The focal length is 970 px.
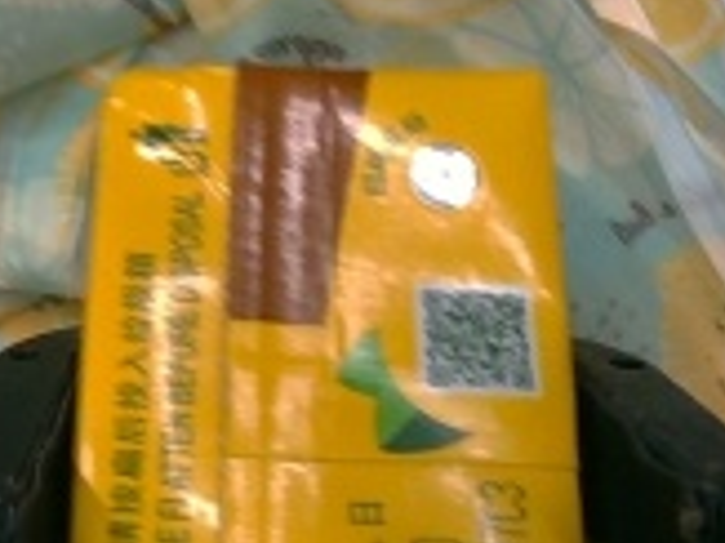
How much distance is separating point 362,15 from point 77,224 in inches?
2.64

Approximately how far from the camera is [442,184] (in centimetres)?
8.6

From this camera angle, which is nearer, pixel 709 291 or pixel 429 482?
pixel 429 482

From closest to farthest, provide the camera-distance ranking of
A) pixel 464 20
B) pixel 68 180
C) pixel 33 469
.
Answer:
pixel 33 469
pixel 68 180
pixel 464 20

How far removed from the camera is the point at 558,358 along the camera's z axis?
0.271ft

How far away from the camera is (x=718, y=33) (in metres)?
0.196

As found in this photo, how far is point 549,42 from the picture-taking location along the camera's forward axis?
0.186 m

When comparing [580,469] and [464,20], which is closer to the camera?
[580,469]

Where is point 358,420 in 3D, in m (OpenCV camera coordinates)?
(-0.001, 0.012, 0.078)

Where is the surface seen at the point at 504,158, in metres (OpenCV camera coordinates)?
(0.012, -0.010, 0.088)

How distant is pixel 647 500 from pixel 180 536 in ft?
0.118

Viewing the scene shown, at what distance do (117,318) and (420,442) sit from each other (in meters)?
0.027

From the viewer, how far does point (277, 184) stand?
0.084m

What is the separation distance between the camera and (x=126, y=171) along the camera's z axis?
0.270 feet

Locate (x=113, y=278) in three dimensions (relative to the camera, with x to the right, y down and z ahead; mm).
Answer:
(-21, 1, 79)

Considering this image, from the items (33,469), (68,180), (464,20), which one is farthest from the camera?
(464,20)

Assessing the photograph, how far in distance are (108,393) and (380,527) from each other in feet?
0.079

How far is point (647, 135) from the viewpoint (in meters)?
0.188

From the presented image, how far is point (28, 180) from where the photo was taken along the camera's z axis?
165 mm

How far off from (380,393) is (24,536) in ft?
0.098

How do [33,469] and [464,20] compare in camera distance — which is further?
[464,20]

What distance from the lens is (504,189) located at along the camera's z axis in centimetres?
8.7
